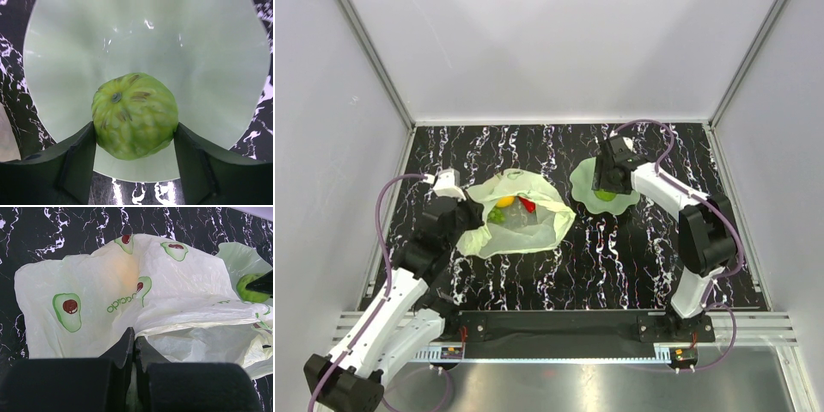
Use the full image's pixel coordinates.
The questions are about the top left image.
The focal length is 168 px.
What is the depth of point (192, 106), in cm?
19.8
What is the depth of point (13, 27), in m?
0.214
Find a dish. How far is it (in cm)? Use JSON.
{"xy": [64, 60], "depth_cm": 18.2}
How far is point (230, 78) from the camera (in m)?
0.161
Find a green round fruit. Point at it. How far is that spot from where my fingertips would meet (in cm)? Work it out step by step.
Where the fingertips would meet: at (136, 126), depth ≈ 14.9 cm
Green round fruit: at (134, 115), depth ≈ 11.5 cm
Ahead = object depth - fingertip depth = 11.5 - 14.9 = -3.4 cm
Right of the fingertips ≈ -0.1 cm
Down from the fingertips ≈ -1.2 cm
Straight-line distance = √(ahead² + right² + down²) = √((-3.4)² + (-0.1)² + (-1.2)²) = 3.6 cm
